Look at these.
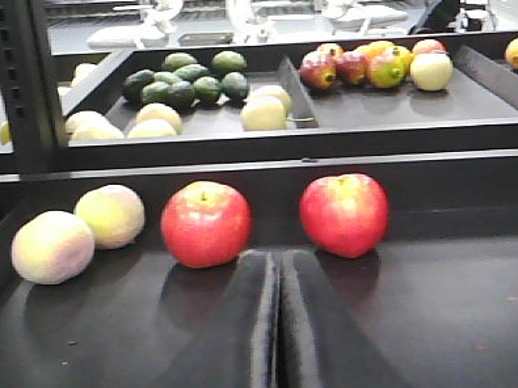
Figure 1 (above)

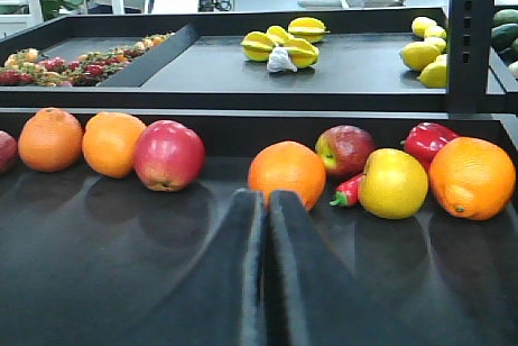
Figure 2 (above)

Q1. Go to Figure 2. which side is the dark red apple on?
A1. left

